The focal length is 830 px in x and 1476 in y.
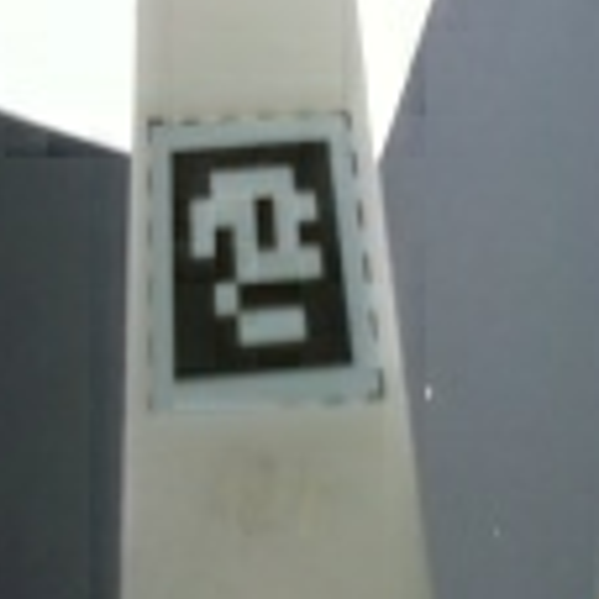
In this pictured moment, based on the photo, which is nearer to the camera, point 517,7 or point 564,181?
point 517,7

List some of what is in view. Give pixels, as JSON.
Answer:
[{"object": "leg", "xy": [260, 370]}]

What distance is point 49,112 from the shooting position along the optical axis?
18.1 cm

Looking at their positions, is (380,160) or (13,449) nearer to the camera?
(380,160)

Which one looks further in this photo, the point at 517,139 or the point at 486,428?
the point at 486,428

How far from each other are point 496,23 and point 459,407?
8.9cm

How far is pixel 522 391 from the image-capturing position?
0.942 feet

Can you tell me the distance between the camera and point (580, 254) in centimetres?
26.2

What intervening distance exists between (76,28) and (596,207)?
0.519ft

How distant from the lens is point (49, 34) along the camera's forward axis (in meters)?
0.174

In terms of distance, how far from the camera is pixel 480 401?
0.287m

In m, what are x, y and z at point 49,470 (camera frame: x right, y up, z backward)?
(-0.085, -0.033, -0.278)

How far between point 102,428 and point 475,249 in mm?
124

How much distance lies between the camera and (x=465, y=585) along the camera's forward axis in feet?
1.097

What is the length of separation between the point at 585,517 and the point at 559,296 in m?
0.076

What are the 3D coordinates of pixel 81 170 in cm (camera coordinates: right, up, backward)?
(-6.0, 2.0, -22.6)

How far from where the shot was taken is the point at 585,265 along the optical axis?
26.5cm

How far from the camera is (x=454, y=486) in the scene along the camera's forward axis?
1.002 ft
